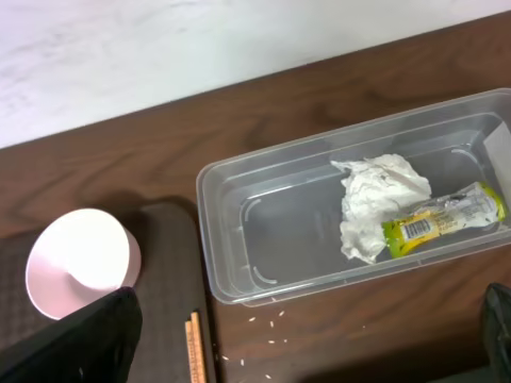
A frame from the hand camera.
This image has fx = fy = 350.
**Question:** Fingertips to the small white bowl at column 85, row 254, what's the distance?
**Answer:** roughly 41.3 centimetres

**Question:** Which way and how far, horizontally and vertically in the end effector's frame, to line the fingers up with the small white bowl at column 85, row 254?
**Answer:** 26.3 centimetres to the left / 17.0 centimetres down

